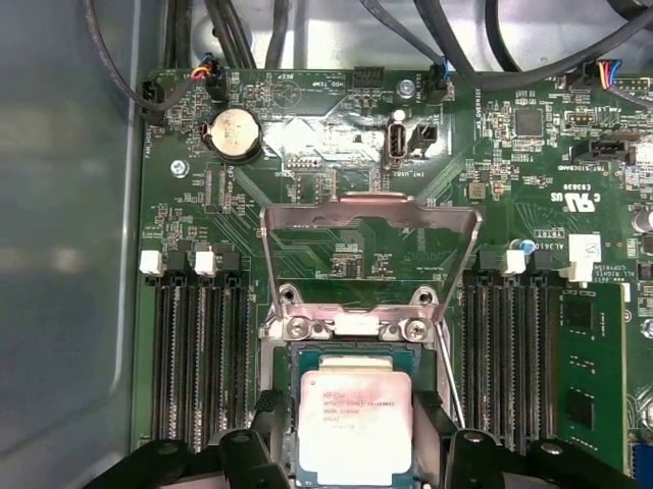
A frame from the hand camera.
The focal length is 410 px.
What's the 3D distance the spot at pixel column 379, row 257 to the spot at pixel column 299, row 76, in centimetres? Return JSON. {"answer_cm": 8.3}
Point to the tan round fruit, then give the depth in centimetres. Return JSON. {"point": null, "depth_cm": null}
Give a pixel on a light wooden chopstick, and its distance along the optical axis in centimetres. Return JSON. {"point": null, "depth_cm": null}
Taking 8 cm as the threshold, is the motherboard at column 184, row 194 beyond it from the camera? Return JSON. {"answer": true}
